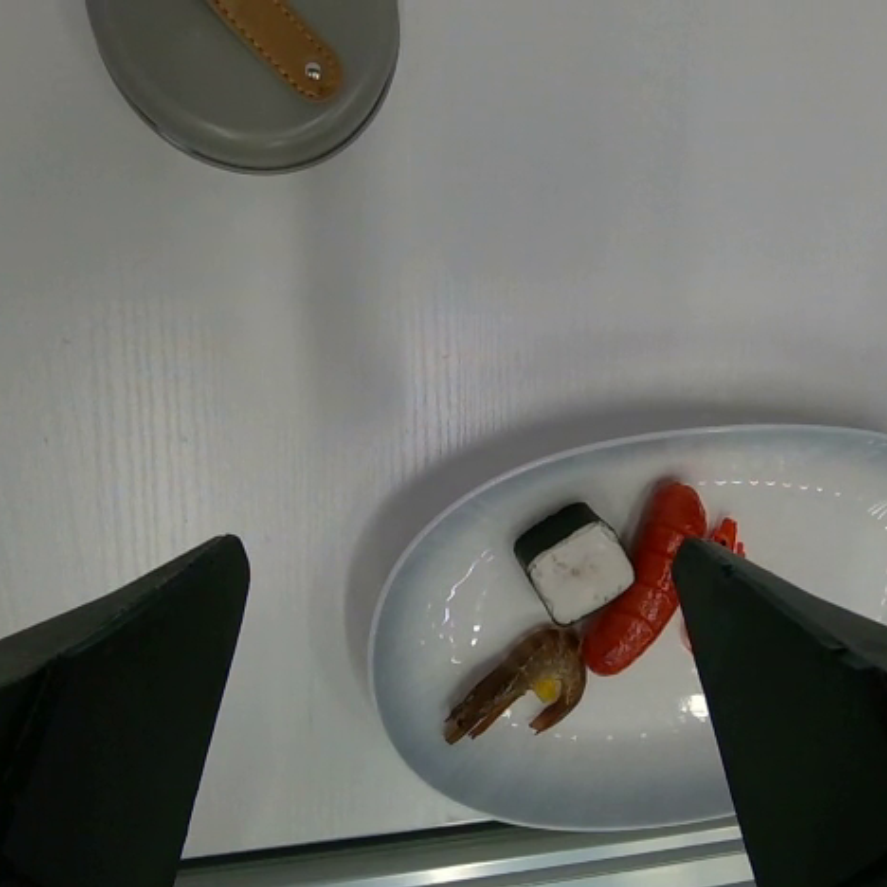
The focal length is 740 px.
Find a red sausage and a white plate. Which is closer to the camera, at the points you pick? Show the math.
Red sausage: pixel (630, 624), depth ≈ 33.0 cm
White plate: pixel (853, 512), depth ≈ 36.8 cm
Compare the depths: 33.0 < 36.8
Closer: red sausage
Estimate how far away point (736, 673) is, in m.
0.118
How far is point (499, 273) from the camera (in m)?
0.312
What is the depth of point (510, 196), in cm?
30.6
